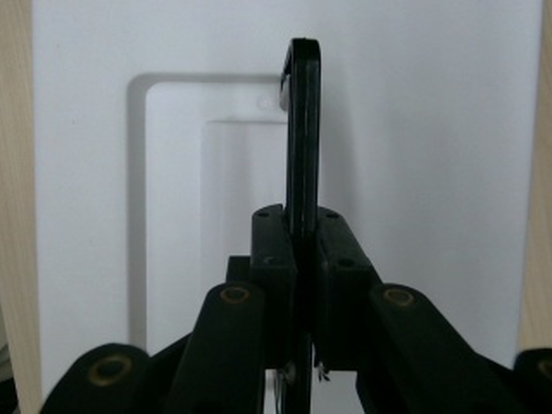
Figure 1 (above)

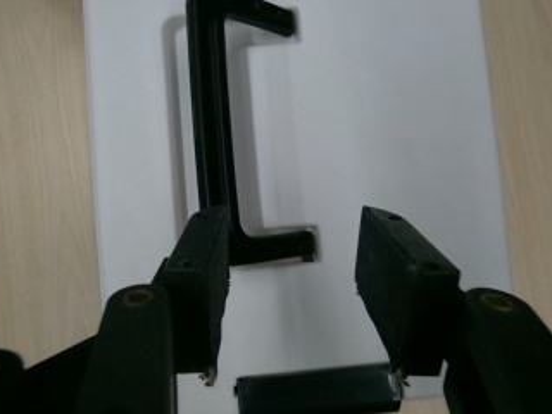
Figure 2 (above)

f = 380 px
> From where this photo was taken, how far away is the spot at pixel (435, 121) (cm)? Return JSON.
{"answer_cm": 16.4}
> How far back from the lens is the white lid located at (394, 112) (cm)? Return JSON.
{"answer_cm": 16.3}
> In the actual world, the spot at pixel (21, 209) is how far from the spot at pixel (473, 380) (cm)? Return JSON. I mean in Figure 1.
{"answer_cm": 33.9}
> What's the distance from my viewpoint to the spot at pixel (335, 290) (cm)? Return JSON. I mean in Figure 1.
{"answer_cm": 7.6}
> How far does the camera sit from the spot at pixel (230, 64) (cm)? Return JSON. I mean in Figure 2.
{"answer_cm": 15.9}
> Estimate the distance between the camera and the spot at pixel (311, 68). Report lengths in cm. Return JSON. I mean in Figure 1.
{"answer_cm": 8.7}
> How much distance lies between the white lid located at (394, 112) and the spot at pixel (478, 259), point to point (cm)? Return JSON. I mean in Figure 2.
{"answer_cm": 7.2}
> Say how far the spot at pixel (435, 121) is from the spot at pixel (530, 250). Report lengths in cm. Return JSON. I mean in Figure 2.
{"answer_cm": 22.3}
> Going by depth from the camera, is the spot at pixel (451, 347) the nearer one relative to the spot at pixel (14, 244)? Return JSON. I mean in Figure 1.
{"answer": true}
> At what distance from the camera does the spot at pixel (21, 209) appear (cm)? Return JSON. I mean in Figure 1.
{"answer_cm": 29.5}
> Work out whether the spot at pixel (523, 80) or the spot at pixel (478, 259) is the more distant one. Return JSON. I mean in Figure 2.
{"answer": "spot at pixel (523, 80)"}
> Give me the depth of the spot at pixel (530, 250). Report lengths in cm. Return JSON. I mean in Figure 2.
{"answer_cm": 32.0}
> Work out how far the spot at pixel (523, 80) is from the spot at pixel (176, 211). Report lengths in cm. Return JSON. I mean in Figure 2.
{"answer_cm": 32.1}
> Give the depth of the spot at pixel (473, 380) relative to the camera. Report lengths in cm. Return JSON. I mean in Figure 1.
{"answer_cm": 5.2}
